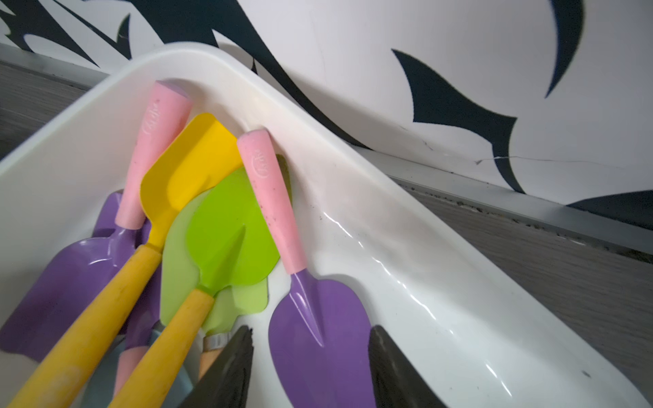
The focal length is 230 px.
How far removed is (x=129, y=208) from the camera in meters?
0.161

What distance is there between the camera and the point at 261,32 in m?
0.155

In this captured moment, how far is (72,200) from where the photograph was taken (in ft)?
0.537

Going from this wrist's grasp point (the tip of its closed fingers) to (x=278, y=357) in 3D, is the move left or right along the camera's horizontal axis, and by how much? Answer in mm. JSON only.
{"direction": "left", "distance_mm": 24}

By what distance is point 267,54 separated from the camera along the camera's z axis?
169 mm

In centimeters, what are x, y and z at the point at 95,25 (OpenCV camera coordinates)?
(-19.0, -14.7, 19.9)

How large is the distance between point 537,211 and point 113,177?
0.360m

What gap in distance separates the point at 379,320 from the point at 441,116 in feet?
0.486

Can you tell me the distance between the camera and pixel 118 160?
171 mm

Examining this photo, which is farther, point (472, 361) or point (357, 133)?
point (357, 133)

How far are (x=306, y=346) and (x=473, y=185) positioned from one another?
0.198 m

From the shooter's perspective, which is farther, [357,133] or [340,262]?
[357,133]

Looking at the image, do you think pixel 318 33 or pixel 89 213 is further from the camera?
pixel 89 213

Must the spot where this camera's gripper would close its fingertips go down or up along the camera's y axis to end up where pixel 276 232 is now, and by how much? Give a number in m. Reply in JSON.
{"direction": "up", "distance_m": 0.033}

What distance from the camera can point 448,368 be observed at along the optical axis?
0.157 metres

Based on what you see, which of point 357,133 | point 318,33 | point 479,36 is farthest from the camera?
point 357,133

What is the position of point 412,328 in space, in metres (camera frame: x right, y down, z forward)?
(0.070, 0.083, 0.164)

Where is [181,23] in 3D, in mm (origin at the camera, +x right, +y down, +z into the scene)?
(-99, -126, 170)

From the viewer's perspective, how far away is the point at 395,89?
163 millimetres

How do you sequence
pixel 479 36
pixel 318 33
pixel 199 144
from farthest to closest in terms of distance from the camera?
pixel 199 144
pixel 318 33
pixel 479 36

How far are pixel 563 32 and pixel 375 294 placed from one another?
0.554ft

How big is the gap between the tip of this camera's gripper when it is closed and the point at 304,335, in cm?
6.7

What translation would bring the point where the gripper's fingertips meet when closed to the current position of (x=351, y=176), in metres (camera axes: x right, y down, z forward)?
(0.022, -0.067, 0.042)

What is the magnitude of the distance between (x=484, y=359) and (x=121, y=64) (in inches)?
15.68

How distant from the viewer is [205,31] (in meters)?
0.169

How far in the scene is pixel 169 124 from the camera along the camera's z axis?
6.11 inches

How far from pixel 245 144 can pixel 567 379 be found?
0.710 feet
